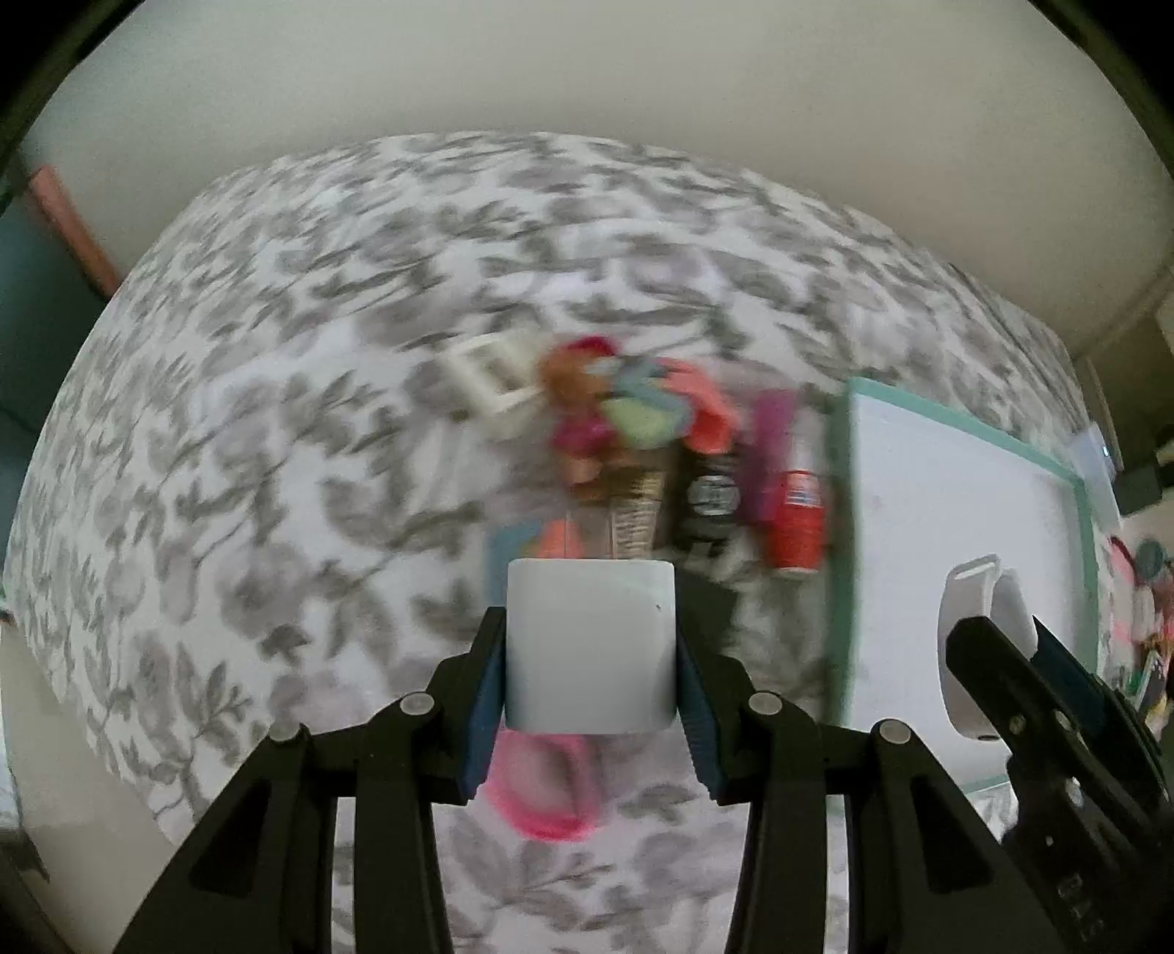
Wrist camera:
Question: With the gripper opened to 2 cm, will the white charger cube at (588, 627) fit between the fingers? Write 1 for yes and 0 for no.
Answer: 0

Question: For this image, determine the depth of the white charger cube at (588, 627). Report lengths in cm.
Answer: 10.0 cm

